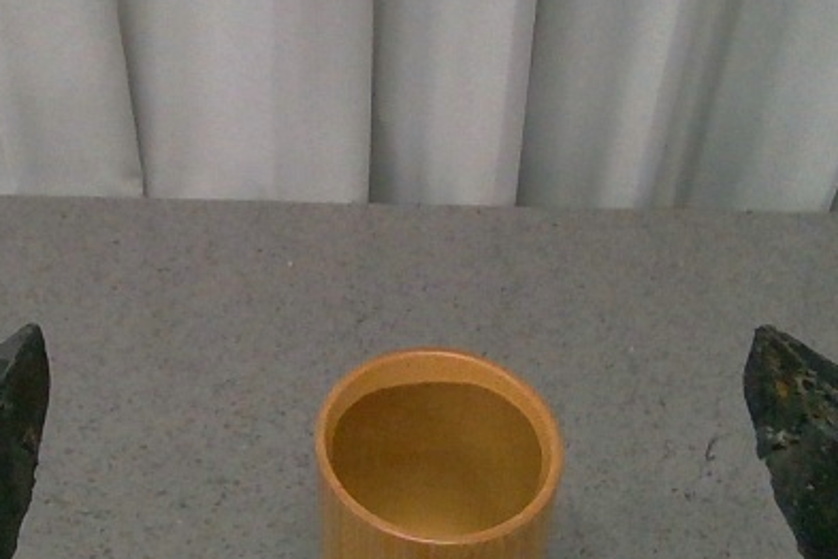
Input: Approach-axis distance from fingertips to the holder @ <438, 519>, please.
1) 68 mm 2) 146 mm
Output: 2
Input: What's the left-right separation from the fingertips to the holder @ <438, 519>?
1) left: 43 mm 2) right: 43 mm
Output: 2
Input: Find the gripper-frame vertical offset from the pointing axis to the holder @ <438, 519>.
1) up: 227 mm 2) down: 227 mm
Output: 2
